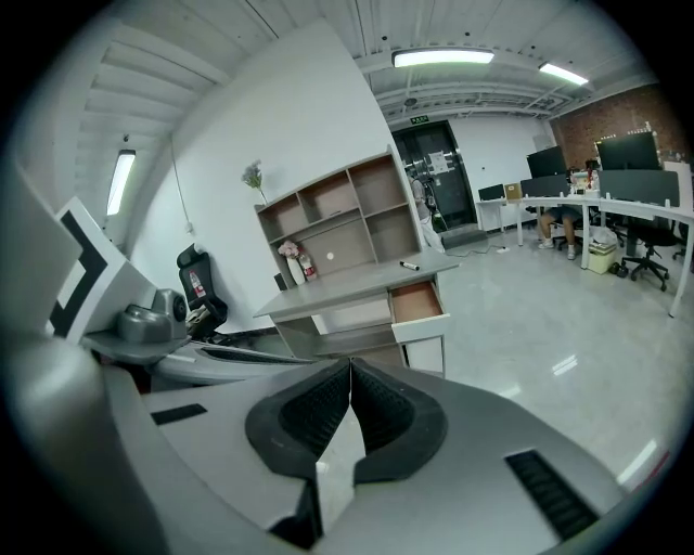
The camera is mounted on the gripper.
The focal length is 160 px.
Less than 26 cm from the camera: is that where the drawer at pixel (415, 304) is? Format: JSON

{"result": false}

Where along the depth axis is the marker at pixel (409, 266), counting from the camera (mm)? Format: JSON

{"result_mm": 673}

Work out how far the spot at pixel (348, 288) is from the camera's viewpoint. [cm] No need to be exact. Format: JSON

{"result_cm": 70}

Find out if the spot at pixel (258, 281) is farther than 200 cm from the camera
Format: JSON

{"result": false}

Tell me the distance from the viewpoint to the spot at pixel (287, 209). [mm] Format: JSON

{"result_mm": 1018}

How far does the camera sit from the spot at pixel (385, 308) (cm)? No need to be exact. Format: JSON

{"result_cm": 114}

